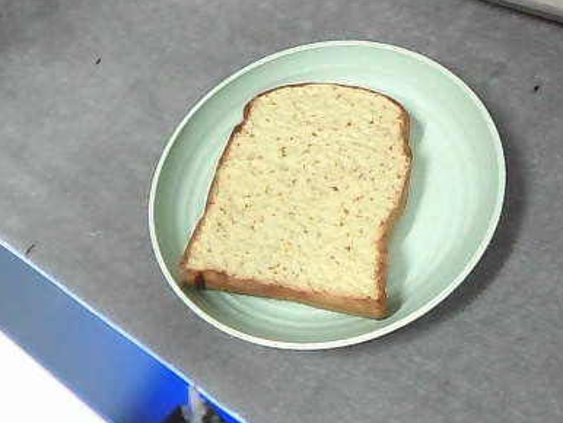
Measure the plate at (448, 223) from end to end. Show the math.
Actual span ≈ 19.7 cm
Edge pixels: (152, 238), (502, 151)
Span in pixels = √((502 − 152)² + (238 − 151)²) = 361 px
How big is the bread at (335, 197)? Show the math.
Actual span ≈ 11.0 cm
Edge pixels: (215, 176), (402, 209)
Span in pixels = √((402 − 215)² + (209 − 176)²) = 190 px
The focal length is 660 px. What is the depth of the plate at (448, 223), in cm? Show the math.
Depth = focal length × actual span ÷ span in pixels = 660 × 19.7 ÷ 361 = 36.0 cm
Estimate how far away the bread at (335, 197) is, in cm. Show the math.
Depth = focal length × actual span ÷ span in pixels = 660 × 11.0 ÷ 190 = 38.2 cm
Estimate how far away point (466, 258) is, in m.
0.338
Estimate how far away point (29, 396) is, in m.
0.406
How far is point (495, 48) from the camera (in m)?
0.395
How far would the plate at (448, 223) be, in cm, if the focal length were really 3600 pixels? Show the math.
Depth = focal length × actual span ÷ span in pixels = 3600 × 19.7 ÷ 361 = 196.5 cm
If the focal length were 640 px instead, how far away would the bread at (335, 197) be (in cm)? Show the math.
Depth = focal length × actual span ÷ span in pixels = 640 × 11.0 ÷ 190 = 37.1 cm
